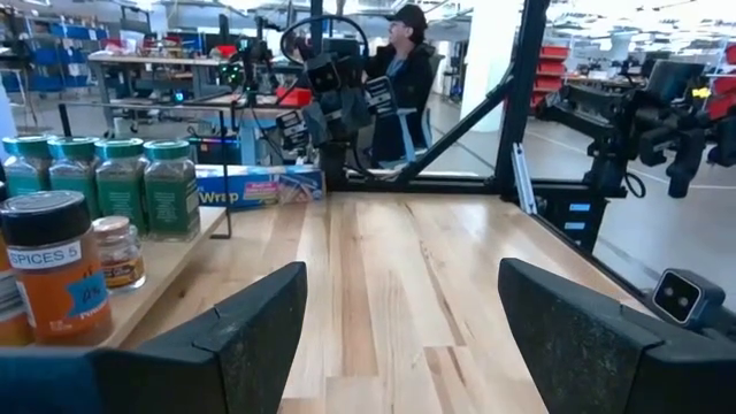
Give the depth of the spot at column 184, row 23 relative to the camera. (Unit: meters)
3.663 m, roughly.

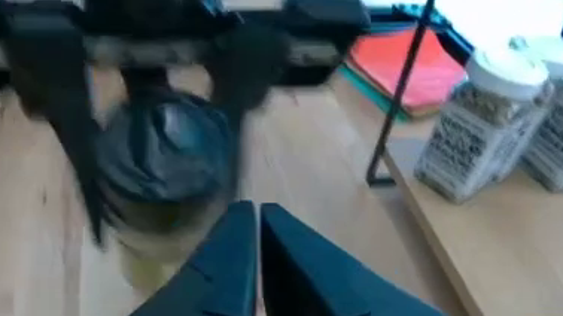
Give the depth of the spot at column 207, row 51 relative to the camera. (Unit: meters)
0.201 m, roughly.

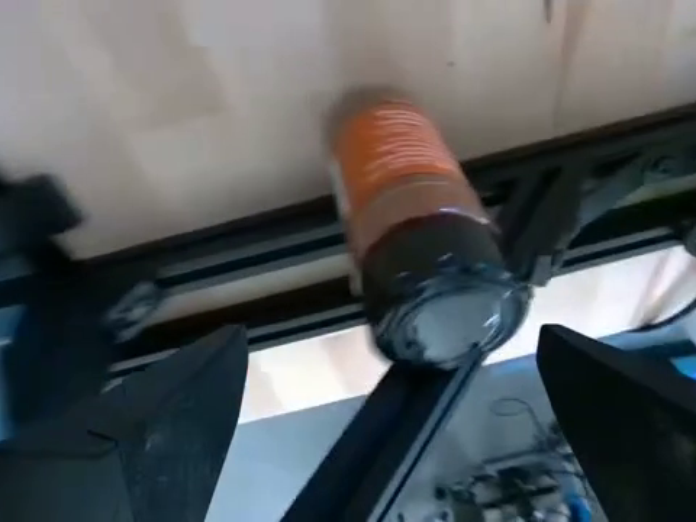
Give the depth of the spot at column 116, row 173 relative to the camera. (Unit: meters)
0.193 m, roughly.

